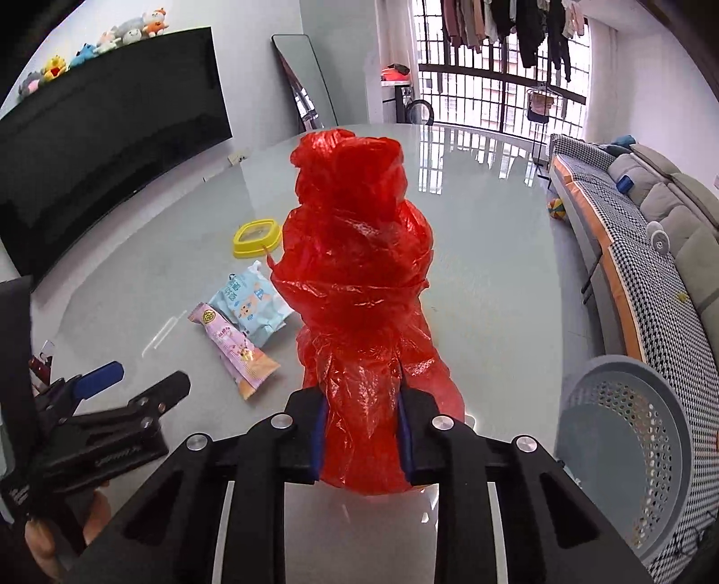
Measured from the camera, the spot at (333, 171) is 7.7 centimeters away.
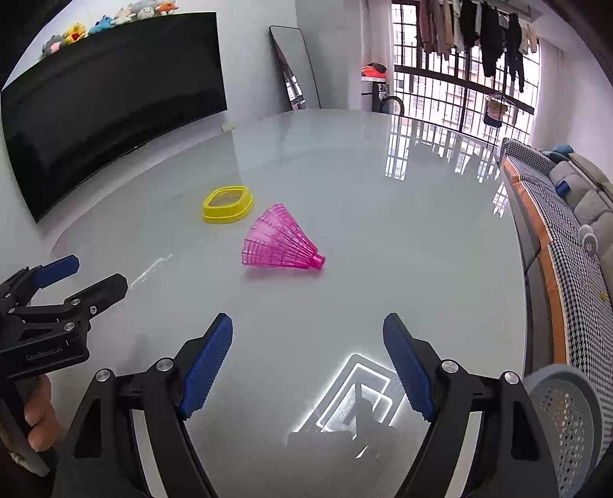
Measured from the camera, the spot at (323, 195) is 32.7 centimeters away.
